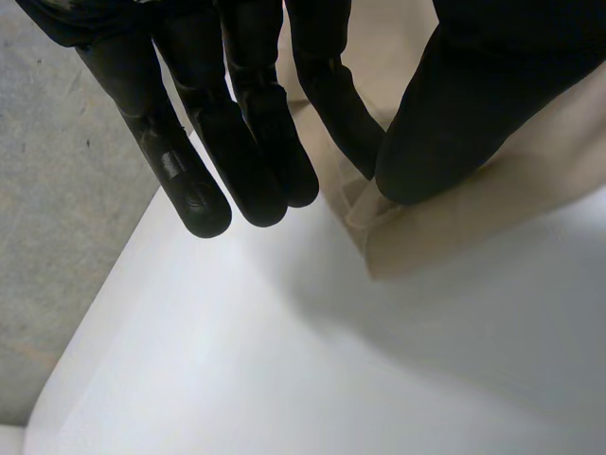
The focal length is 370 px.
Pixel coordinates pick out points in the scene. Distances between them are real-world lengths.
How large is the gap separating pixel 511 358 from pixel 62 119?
50.5 centimetres

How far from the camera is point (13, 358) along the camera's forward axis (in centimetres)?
45.6

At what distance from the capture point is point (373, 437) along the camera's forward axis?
14.8 cm

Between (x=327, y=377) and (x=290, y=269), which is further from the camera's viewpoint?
(x=290, y=269)

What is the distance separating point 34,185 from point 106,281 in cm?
14.4

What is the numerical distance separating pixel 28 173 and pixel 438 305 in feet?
1.565

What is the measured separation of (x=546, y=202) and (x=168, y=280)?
0.304 meters

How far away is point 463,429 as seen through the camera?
0.128 metres

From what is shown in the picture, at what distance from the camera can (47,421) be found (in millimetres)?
410

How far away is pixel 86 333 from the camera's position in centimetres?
45.2

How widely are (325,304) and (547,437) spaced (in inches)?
4.25

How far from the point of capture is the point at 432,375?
144 millimetres

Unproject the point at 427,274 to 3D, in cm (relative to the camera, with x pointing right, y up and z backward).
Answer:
(5.5, -1.9, -16.5)

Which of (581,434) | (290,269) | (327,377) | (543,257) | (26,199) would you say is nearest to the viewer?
(581,434)

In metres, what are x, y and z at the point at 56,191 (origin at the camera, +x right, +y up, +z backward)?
(-0.301, 0.047, -0.448)

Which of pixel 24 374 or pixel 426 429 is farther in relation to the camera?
pixel 24 374

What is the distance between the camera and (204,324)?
0.268m

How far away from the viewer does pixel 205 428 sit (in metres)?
0.218

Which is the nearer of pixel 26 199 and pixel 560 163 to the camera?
pixel 560 163

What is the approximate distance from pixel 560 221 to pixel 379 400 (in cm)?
10.0

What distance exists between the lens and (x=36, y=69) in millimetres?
416

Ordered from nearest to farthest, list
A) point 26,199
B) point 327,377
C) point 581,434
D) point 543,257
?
1. point 581,434
2. point 543,257
3. point 327,377
4. point 26,199

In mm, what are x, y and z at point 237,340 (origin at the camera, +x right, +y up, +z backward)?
(-42, -69, -234)
